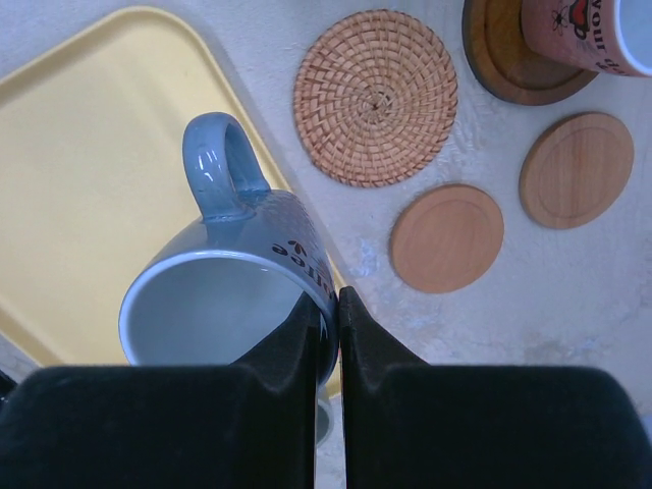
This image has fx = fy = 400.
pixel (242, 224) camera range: 12.6 centimetres.
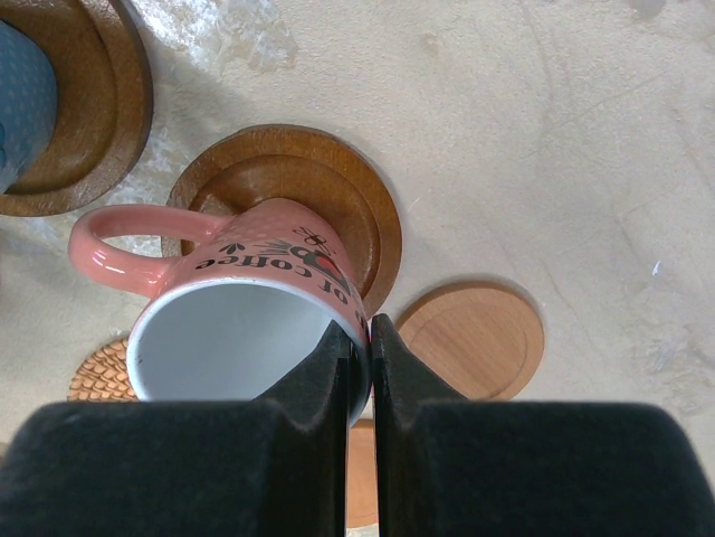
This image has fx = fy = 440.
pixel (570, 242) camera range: 22.8 centimetres.
